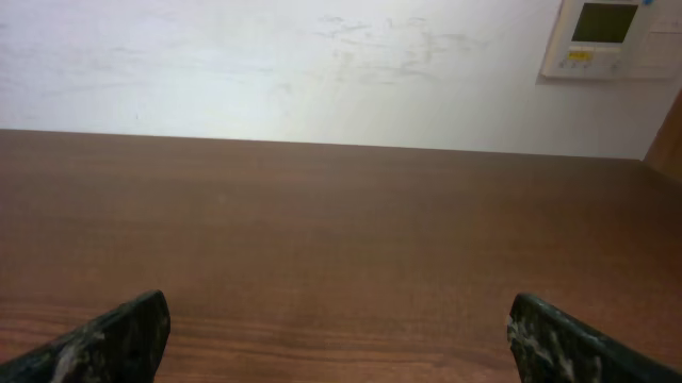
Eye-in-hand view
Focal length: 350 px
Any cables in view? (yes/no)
no
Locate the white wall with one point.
(319, 64)
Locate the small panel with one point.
(602, 31)
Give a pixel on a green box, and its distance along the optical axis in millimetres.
This photo doesn't show any green box.
